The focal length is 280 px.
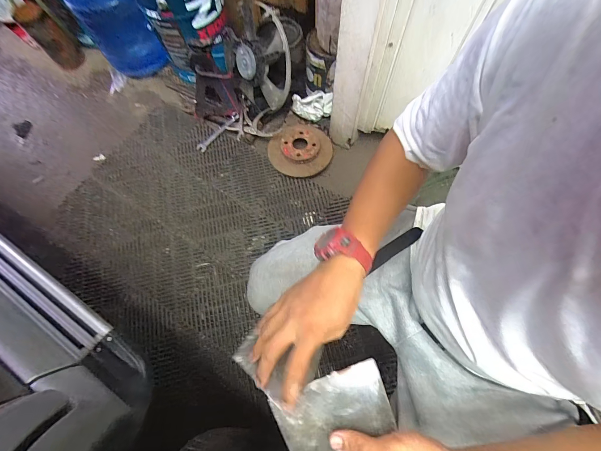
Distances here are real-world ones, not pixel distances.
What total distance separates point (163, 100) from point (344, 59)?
0.789 m

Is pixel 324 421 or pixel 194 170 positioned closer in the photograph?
pixel 324 421

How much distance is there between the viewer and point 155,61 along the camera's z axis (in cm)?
113.6

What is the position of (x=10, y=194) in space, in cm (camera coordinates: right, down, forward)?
(-103.5, -10.9, 100.0)

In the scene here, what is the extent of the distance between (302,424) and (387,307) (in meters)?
0.252

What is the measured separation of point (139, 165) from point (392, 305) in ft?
3.194

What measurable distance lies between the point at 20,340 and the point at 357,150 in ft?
3.222

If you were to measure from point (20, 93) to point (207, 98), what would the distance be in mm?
826

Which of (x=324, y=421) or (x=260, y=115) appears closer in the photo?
(x=324, y=421)

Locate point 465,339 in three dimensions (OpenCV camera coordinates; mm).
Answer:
(229, 158, 388)

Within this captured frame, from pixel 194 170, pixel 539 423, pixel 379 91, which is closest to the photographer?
pixel 539 423

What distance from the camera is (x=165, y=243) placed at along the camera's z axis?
2.999ft

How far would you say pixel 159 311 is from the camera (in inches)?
32.71

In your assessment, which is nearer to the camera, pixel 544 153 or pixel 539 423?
pixel 544 153

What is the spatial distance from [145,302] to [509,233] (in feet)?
2.984

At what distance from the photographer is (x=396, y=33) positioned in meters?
0.640

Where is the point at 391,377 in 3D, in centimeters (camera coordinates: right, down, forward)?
(24.7, 41.2, 75.8)

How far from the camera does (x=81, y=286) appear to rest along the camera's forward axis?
0.862 metres

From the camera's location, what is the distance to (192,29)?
0.923 metres

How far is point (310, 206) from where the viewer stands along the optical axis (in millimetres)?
948

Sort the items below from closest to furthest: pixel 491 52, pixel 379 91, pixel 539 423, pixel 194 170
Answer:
pixel 491 52
pixel 539 423
pixel 379 91
pixel 194 170

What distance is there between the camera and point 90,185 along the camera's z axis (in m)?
0.991

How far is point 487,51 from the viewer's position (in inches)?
9.54
